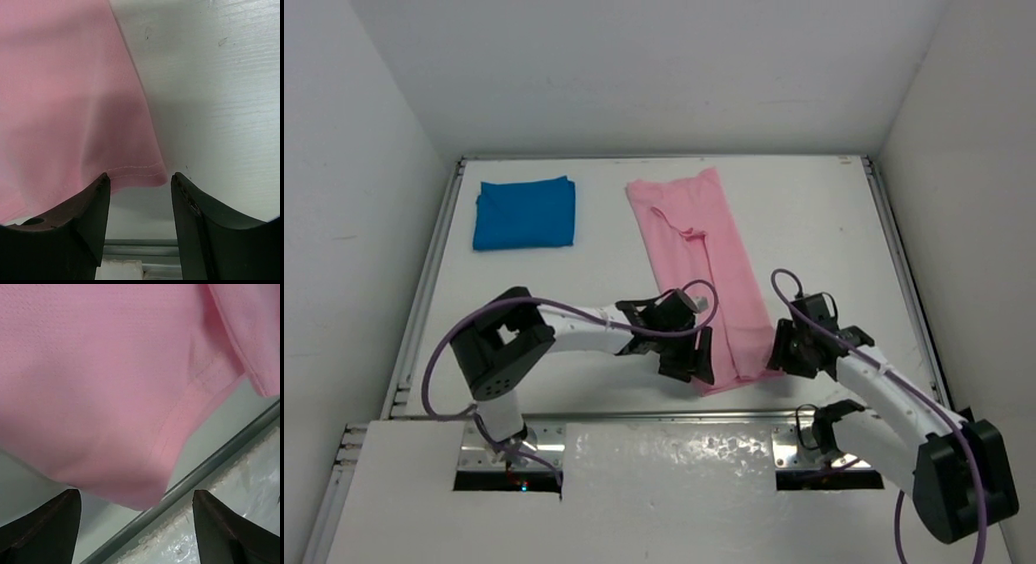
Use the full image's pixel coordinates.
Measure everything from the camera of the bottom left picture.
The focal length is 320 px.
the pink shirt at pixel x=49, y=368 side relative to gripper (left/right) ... Left.
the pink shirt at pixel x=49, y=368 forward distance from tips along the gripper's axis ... 0.6in.
